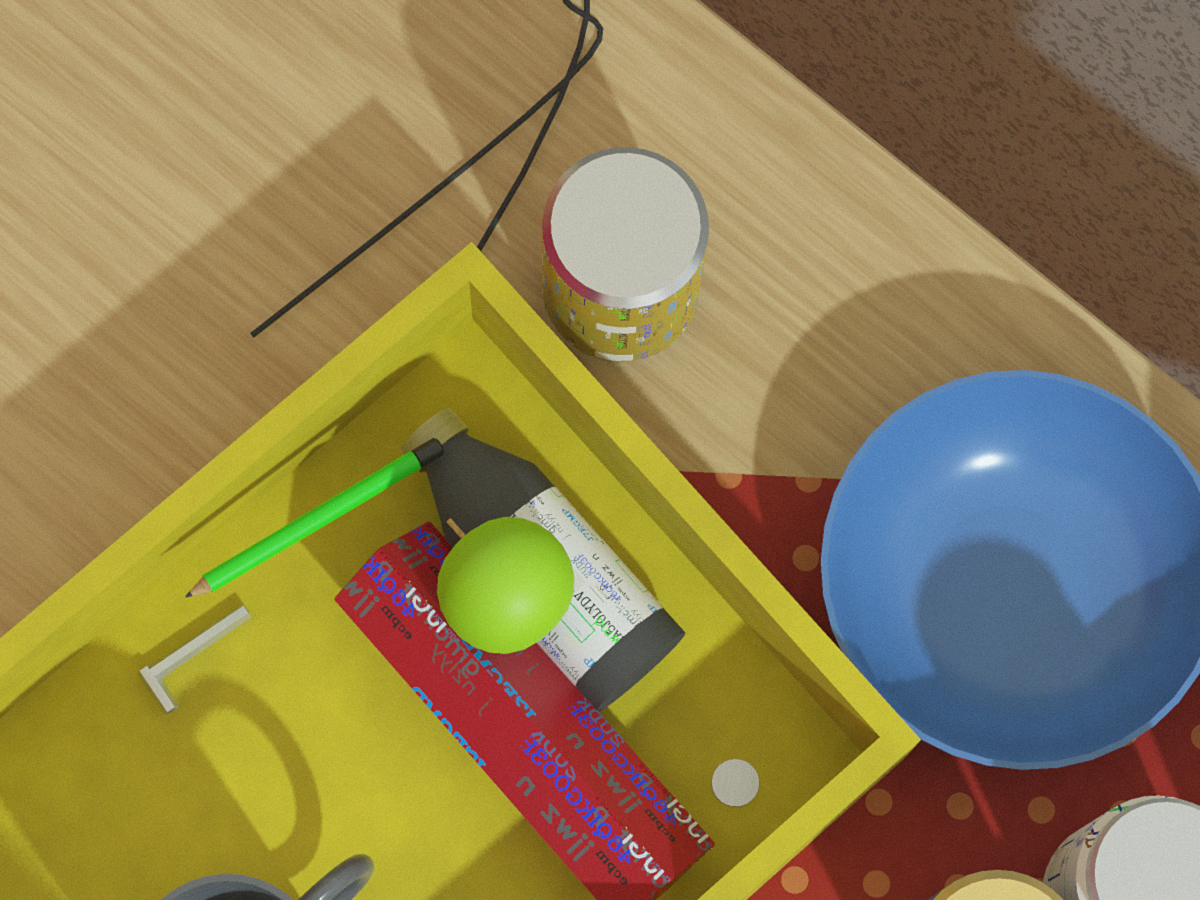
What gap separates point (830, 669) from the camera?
4.859 feet

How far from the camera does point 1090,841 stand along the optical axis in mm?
1432

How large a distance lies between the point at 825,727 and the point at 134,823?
319 mm

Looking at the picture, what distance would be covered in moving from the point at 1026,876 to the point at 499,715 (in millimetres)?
242

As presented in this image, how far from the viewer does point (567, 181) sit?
4.886 feet

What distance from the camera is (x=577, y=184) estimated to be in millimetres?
1489

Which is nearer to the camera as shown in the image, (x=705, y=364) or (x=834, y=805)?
(x=834, y=805)

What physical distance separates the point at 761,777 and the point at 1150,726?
0.585 feet

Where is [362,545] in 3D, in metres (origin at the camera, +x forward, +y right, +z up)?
(1.562, -0.110, -0.044)

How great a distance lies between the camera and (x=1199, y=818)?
1.417 m

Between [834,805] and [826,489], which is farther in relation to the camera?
[826,489]

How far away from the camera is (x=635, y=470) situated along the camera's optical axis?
4.951ft

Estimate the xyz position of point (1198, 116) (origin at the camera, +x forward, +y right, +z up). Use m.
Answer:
(1.874, 0.333, 0.186)

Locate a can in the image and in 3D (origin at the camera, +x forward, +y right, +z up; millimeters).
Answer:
(623,253), at (1483, 10, 87)

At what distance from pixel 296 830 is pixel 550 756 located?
13.2cm

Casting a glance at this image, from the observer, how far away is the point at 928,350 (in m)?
1.589

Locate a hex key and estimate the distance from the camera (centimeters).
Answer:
[185,654], 154.4 centimeters

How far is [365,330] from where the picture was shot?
1.587m
